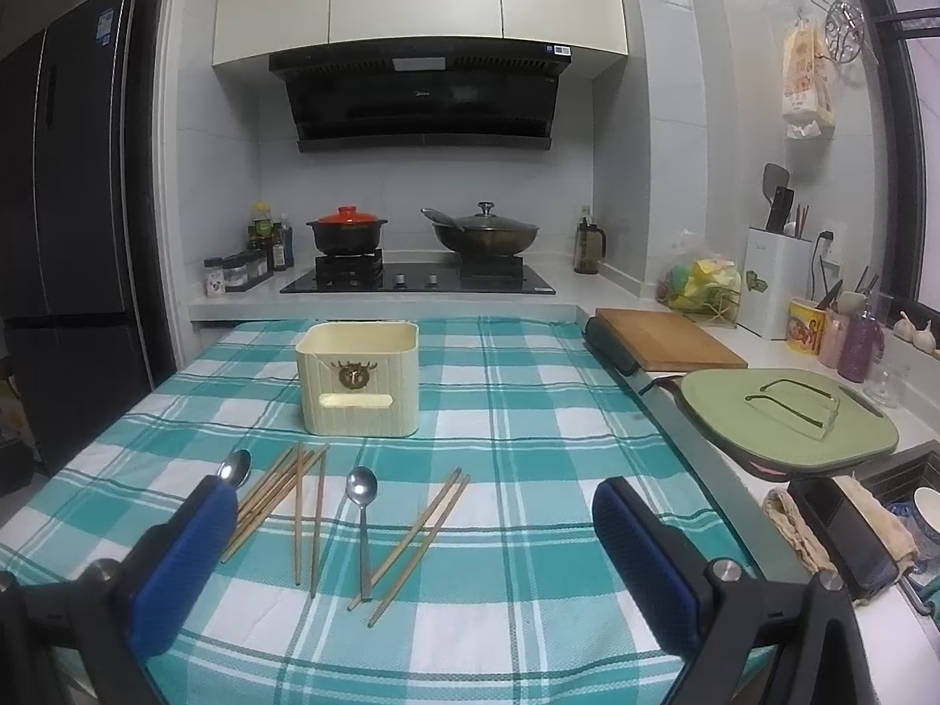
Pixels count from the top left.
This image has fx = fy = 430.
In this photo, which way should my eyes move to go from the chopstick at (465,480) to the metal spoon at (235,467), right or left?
left
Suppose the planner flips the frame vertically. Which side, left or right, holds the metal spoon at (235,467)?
left
